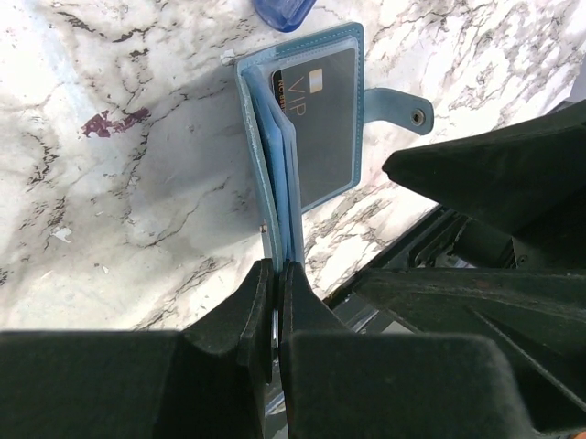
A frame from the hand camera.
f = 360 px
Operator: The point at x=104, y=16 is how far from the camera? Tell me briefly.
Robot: The point at x=104, y=16 lies at roughly 0.120 meters from the camera.
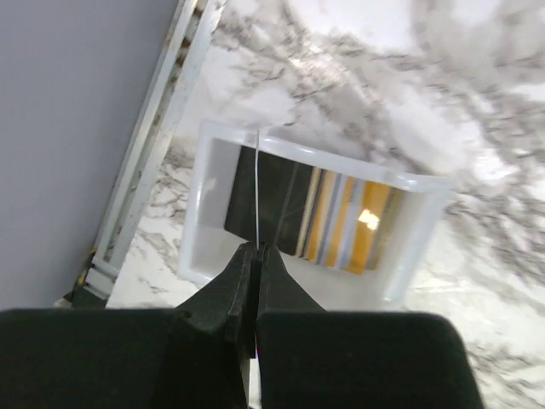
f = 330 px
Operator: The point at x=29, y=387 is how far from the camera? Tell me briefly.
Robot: The point at x=29, y=387 lies at roughly 0.029 meters from the camera.
